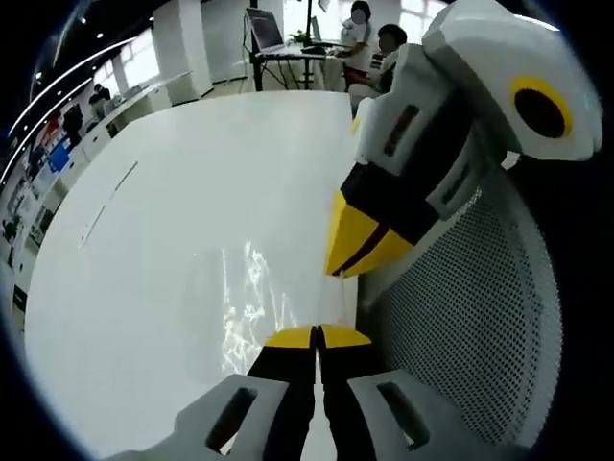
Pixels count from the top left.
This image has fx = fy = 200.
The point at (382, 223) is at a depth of 103 millimetres.
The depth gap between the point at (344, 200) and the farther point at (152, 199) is 204 millimetres.
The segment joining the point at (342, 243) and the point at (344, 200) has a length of 25 millimetres.
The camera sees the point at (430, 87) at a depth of 62 millimetres.
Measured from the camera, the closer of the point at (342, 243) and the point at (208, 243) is the point at (342, 243).
